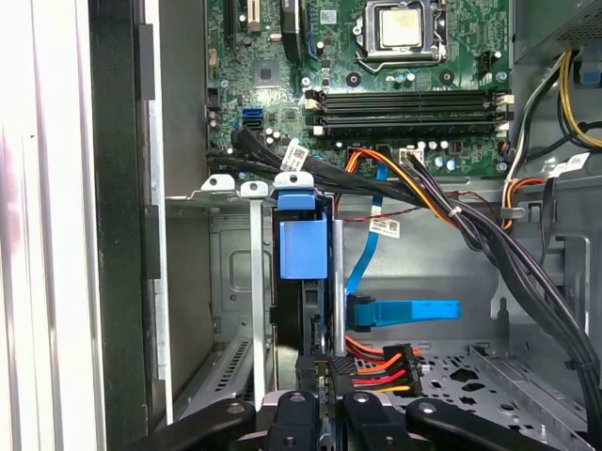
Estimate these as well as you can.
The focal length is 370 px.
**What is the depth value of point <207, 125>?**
30.2 cm

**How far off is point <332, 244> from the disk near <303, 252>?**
1.8 cm

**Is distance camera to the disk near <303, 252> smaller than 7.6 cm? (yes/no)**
No

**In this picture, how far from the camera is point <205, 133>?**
29.7 cm

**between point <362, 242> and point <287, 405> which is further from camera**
Point <362, 242>

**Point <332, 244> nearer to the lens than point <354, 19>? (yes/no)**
Yes

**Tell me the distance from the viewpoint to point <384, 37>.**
29.7 cm

